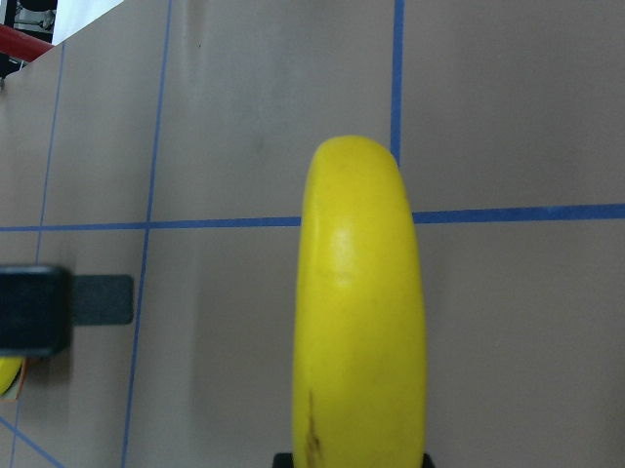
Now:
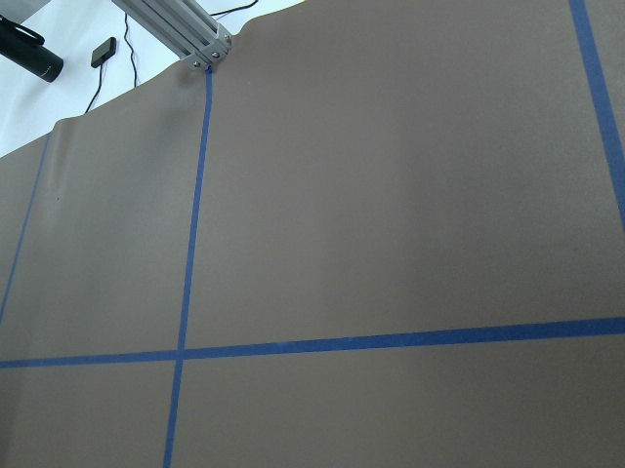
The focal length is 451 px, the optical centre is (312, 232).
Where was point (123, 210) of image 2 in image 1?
[291, 52]
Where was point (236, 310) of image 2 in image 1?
[474, 168]
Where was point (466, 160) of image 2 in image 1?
out of view
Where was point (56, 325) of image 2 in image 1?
[222, 185]
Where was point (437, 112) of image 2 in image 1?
out of view
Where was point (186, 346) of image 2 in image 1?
hidden
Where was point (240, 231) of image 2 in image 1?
[474, 69]
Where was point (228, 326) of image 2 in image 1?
[461, 186]
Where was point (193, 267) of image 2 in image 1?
[403, 117]
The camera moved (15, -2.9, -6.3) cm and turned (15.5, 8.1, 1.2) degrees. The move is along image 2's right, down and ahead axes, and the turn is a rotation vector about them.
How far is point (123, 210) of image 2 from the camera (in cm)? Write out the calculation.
Match in image 1: (291, 52)
Lens distortion: small
Without the rotation = (291, 52) rotated by (-15.5, -8.1, -1.2) degrees = (227, 182)
Parallax in x = 227 - 123 = 104 px
Pixels from centre = 227 - 312 = -85 px
Depth = (focal length * move right - pixels from centre * move ahead) / parallax = (451 * 15 - (-85) * (-6.3)) / 104 = (6765 - 535.5) / 104 = 6229.5 / 104 = 59.9 cm
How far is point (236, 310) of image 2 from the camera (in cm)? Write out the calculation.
Match in image 1: (474, 168)
Lens distortion: small
Without the rotation = (474, 168) rotated by (-15.5, -8.1, -1.2) degrees = (404, 288)
Parallax in x = 404 - 236 = 168 px
Pixels from centre = 404 - 312 = 92 px
Depth = (focal length * move right - pixels from centre * move ahead) / parallax = (451 * 15 - 92 * (-6.3)) / 168 = (6765 - (-579.6)) / 168 = 7344.6 / 168 = 43.7 cm
